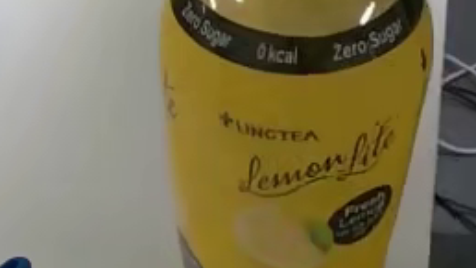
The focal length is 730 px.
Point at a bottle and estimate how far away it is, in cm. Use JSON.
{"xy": [294, 73], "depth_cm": 14.0}
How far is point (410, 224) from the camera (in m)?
0.314
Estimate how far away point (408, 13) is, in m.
0.150
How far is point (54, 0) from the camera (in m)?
0.414
